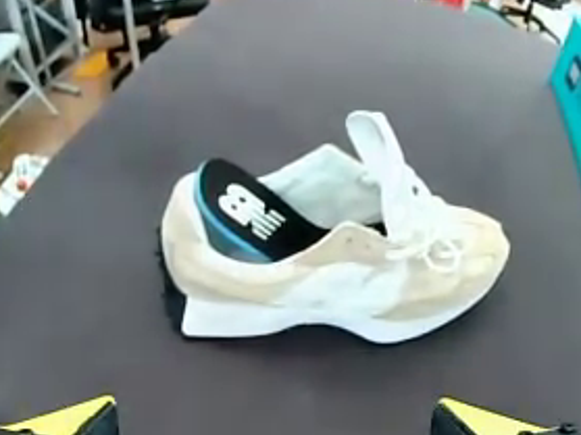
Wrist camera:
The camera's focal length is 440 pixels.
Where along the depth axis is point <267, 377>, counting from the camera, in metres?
0.315 m

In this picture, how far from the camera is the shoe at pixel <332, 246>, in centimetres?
27.1 cm

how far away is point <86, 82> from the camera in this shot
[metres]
1.904 m

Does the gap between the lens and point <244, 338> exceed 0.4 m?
no

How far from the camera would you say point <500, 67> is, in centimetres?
68.5 cm

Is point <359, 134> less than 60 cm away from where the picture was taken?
yes

